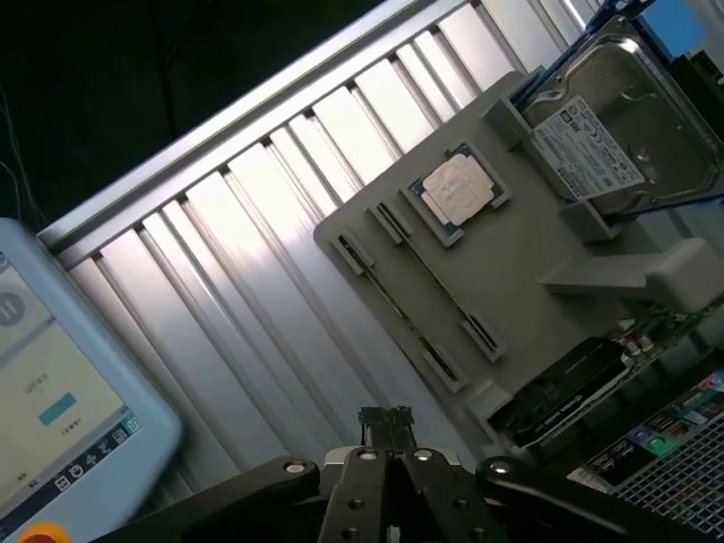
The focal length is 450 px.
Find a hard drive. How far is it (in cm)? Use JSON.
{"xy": [600, 126], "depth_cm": 24.9}
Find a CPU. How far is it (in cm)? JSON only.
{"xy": [457, 189], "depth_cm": 32.8}
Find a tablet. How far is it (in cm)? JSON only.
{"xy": [51, 396], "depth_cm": 31.0}
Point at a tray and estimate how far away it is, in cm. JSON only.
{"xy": [532, 255], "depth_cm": 34.3}
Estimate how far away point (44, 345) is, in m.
0.310
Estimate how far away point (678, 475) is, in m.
0.279
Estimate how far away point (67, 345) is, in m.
0.309
